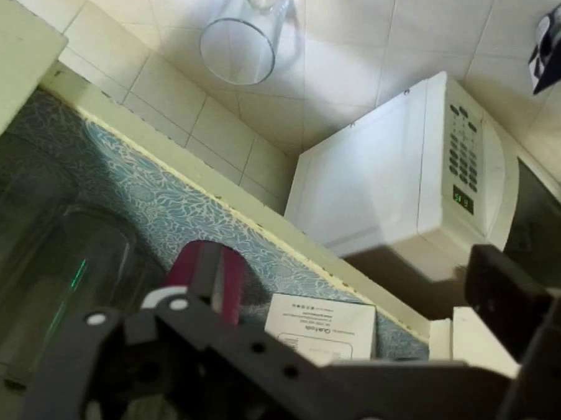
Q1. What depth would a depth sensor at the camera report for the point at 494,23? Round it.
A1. Maybe 55 cm.

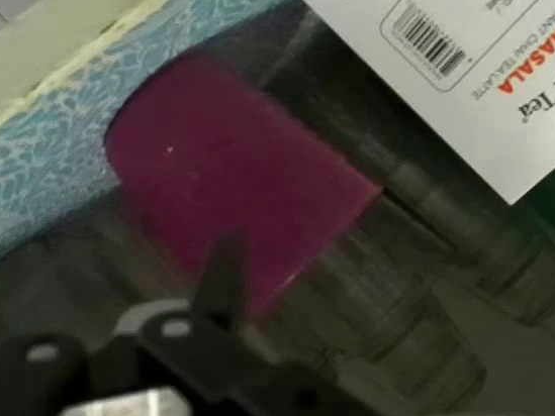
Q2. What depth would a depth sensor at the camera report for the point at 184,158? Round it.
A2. Maybe 25 cm.

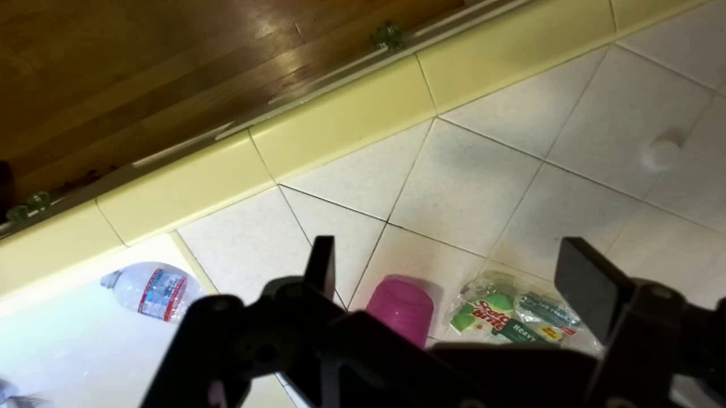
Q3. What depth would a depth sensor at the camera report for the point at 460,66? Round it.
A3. Maybe 34 cm.

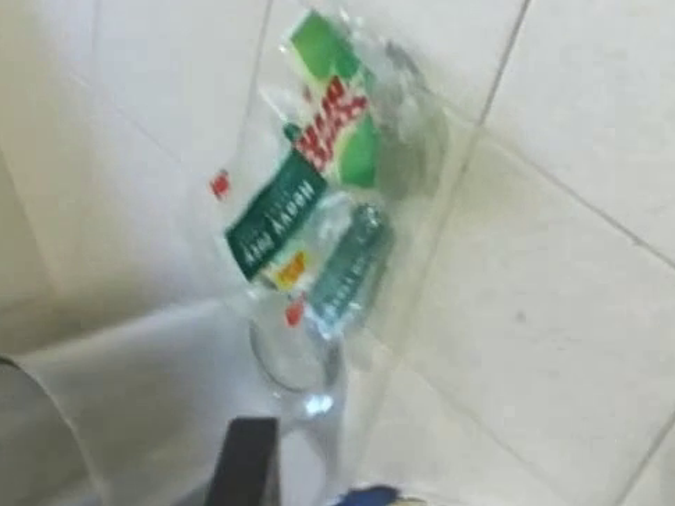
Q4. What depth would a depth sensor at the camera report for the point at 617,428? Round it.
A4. Maybe 35 cm.

